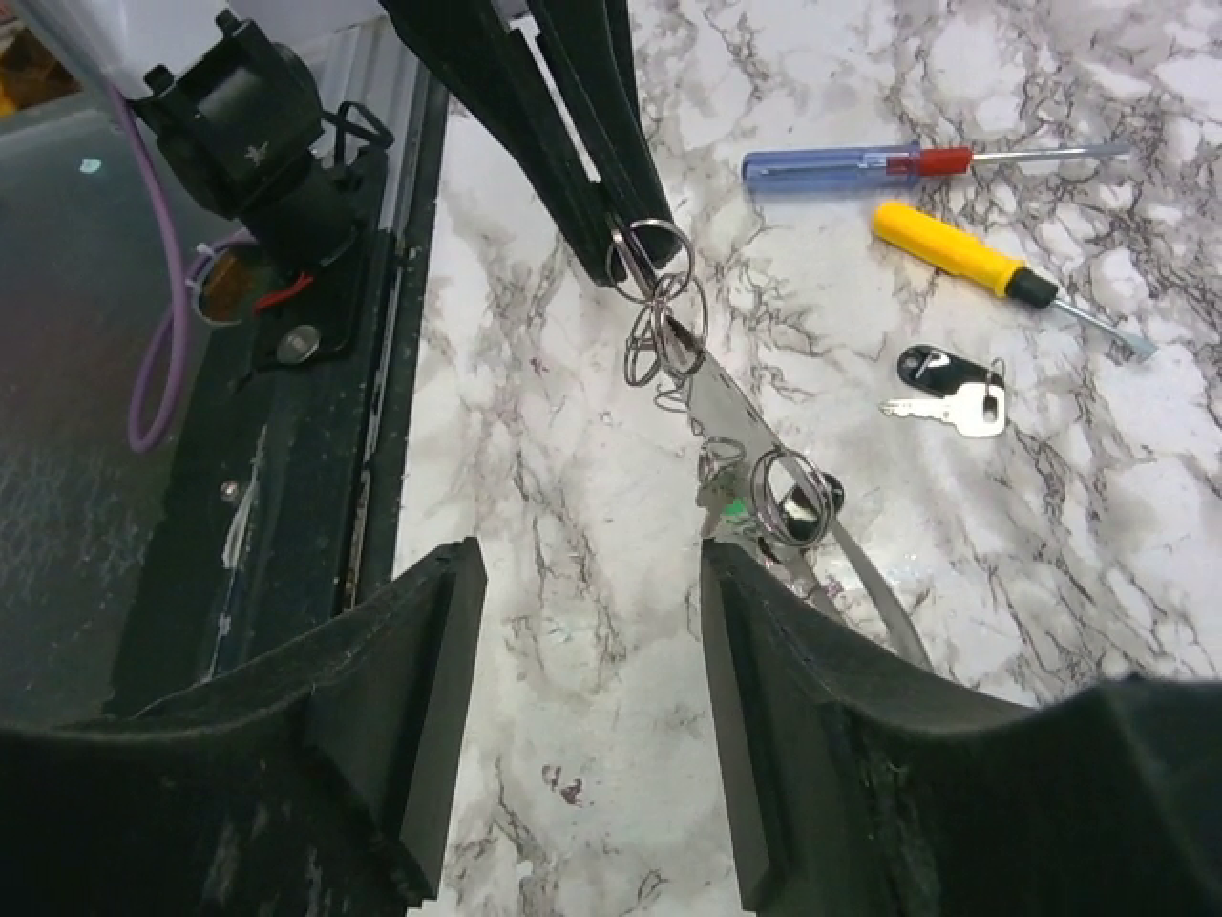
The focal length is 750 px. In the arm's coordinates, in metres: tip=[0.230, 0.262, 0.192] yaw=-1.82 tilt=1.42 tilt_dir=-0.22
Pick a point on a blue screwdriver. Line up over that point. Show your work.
Blue screwdriver: at (846, 167)
Where the gripper would land: (705, 741)
Offset right in the image ≈ 0.102 m
Offset up in the image ≈ 0.291 m
Image right, in the arm's axes = (cos(yaw), sin(yaw)) = (cos(-1.82), sin(-1.82)) = (-0.247, -0.969)
Image up, in the arm's axes = (-sin(yaw), cos(yaw)) = (0.969, -0.247)
Move = offset right × image right + offset up × image up = 0.102 × (-0.247, -0.969) + 0.291 × (0.969, -0.247) = (0.257, -0.171) m
Goal = tip + move = (0.230, 0.262) + (0.257, -0.171) = (0.487, 0.091) m
Distance to move = √(0.257² + (-0.171)²) = 0.309 m
Lined up before the move (within 0.02 m)? 0.309 ≥ 0.02, so no
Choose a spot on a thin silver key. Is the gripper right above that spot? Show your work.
Thin silver key: at (974, 409)
Where the gripper would land: (705, 741)
Offset right in the image ≈ 0.132 m
Offset up in the image ≈ 0.134 m
Image right, in the arm's axes = (cos(yaw), sin(yaw)) = (cos(-1.82), sin(-1.82)) = (-0.247, -0.969)
Image up, in the arm's axes = (-sin(yaw), cos(yaw)) = (0.969, -0.247)
Move = offset right × image right + offset up × image up = 0.132 × (-0.247, -0.969) + 0.134 × (0.969, -0.247) = (0.097, -0.161) m
Goal = tip + move = (0.230, 0.262) + (0.097, -0.161) = (0.327, 0.101) m
Distance to move = √(0.097² + (-0.161)²) = 0.188 m
Lined up (within 0.02 m)? 0.188 ≥ 0.02, so no
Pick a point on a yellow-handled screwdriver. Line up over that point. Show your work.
Yellow-handled screwdriver: at (905, 228)
Where the gripper would land: (705, 741)
Offset right in the image ≈ 0.123 m
Offset up in the image ≈ 0.240 m
Image right, in the arm's axes = (cos(yaw), sin(yaw)) = (cos(-1.82), sin(-1.82)) = (-0.247, -0.969)
Image up, in the arm's axes = (-sin(yaw), cos(yaw)) = (0.969, -0.247)
Move = offset right × image right + offset up × image up = 0.123 × (-0.247, -0.969) + 0.240 × (0.969, -0.247) = (0.202, -0.178) m
Goal = tip + move = (0.230, 0.262) + (0.202, -0.178) = (0.432, 0.084) m
Distance to move = √(0.202² + (-0.178)²) = 0.269 m
Lined up before the move (within 0.02 m)? 0.269 ≥ 0.02, so no
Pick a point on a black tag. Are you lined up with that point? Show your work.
Black tag: at (927, 367)
Where the gripper would land: (705, 741)
Offset right in the image ≈ 0.117 m
Offset up in the image ≈ 0.160 m
Image right, in the arm's axes = (cos(yaw), sin(yaw)) = (cos(-1.82), sin(-1.82)) = (-0.247, -0.969)
Image up, in the arm's axes = (-sin(yaw), cos(yaw)) = (0.969, -0.247)
Move = offset right × image right + offset up × image up = 0.117 × (-0.247, -0.969) + 0.160 × (0.969, -0.247) = (0.126, -0.153) m
Goal = tip + move = (0.230, 0.262) + (0.126, -0.153) = (0.356, 0.109) m
Distance to move = √(0.126² + (-0.153)²) = 0.198 m
Lined up (within 0.02 m)? 0.198 ≥ 0.02, so no
